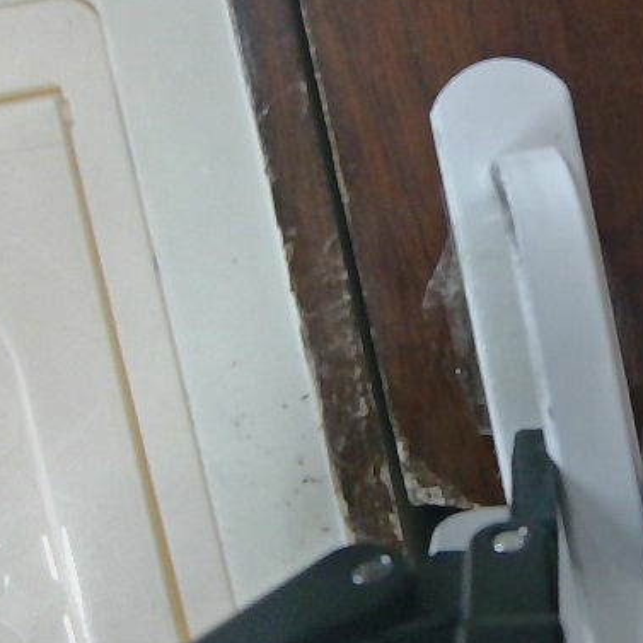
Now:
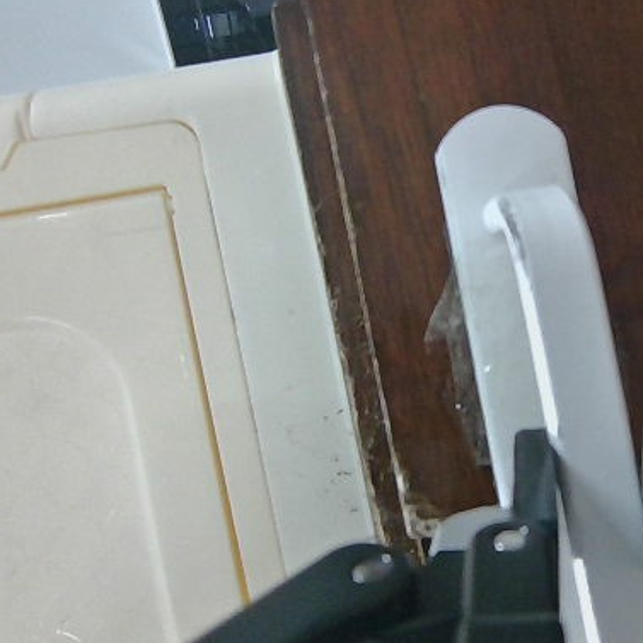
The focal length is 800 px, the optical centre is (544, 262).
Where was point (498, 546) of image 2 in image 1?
on the gripper
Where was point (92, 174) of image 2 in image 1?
out of view
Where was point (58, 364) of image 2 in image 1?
out of view
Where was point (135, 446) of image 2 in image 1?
[34, 440]
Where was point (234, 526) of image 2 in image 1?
[167, 548]
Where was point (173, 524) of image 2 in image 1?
[87, 544]
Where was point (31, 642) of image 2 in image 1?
out of view
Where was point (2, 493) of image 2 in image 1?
out of view
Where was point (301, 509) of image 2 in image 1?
[254, 527]
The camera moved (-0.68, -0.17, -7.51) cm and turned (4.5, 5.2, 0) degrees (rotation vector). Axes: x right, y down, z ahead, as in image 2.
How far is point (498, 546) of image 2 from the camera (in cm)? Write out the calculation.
In image 1: it moves with the camera, so can't triangulate
Depth by eye ≈ 10.6 cm
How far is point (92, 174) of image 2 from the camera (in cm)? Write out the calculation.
In image 1: out of view, so can't triangulate
Depth by eye ≈ 23.8 cm
